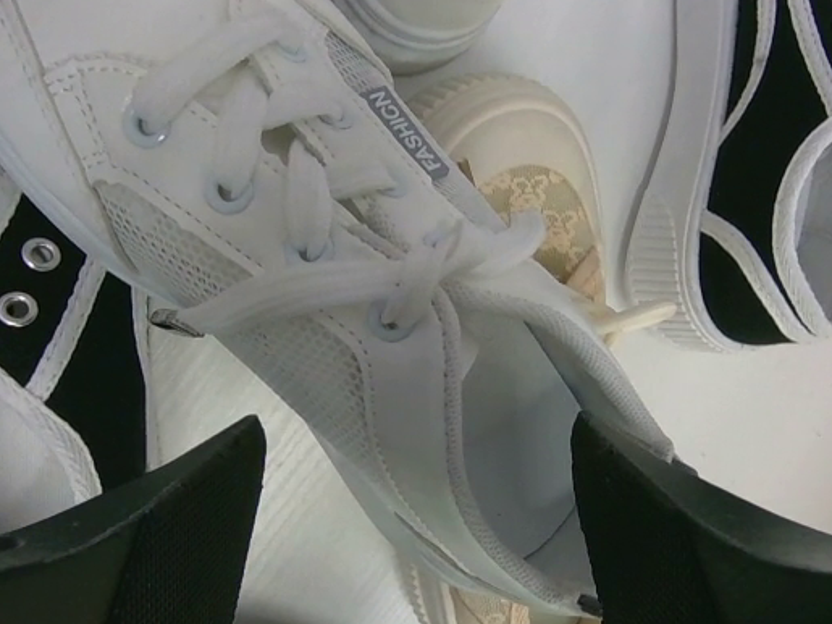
Rotate this picture by 180°. Which side is the black-trimmed white shoe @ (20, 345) on relative to the white sneaker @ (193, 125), right or left?
[1] left [2] right
=> [2]
Suppose a caption reads 'the white sneaker appears on the right side of the black-trimmed white shoe'. Is the caption correct?
[1] yes [2] no
=> [1]
